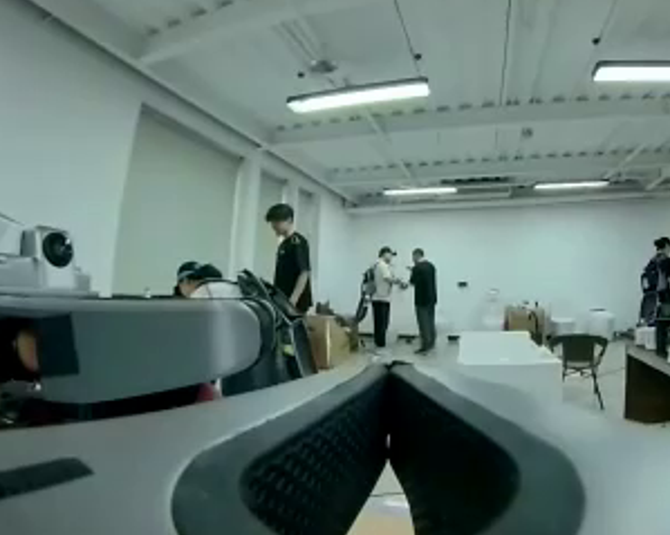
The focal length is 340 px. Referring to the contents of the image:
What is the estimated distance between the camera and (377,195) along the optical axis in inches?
196.52

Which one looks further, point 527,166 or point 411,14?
point 527,166

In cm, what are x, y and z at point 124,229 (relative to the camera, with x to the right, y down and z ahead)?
(-170.9, -24.7, 257.1)

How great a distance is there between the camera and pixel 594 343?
91.07 inches

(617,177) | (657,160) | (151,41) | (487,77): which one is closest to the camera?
(151,41)

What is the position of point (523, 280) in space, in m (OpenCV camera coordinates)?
(2.711, 0.283, 4.481)

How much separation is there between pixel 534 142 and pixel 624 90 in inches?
53.56

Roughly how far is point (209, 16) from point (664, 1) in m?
3.045

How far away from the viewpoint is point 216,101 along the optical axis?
2.874 metres

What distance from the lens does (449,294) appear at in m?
4.880

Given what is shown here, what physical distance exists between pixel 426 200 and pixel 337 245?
1.563 m

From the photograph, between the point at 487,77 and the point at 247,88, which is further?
the point at 247,88

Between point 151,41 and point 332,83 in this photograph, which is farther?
point 332,83

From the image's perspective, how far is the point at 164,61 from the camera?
2.286m

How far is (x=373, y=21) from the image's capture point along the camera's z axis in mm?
1838

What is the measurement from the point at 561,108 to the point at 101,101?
3.984 metres

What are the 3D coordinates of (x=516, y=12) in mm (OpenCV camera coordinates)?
(1127, -1594, 1532)

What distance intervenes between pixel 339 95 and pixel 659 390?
114.99 inches

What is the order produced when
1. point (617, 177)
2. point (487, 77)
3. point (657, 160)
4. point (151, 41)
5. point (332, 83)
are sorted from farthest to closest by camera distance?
point (617, 177)
point (657, 160)
point (332, 83)
point (487, 77)
point (151, 41)

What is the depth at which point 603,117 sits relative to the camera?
235.6 cm

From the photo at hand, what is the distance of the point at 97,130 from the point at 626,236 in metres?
6.319

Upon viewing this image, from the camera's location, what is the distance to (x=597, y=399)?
2.472 meters

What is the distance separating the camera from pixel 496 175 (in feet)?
13.416
